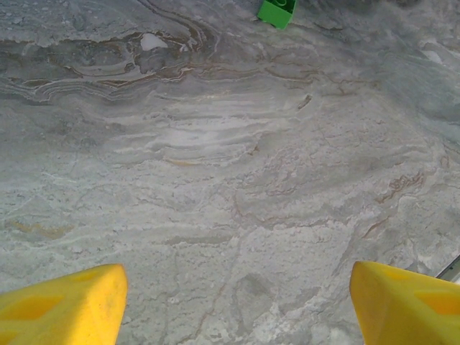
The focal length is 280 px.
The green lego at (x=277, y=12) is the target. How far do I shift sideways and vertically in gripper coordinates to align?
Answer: Right: 1.5 in, up: 3.8 in.
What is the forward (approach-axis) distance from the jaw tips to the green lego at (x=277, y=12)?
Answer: About 9.8 in.
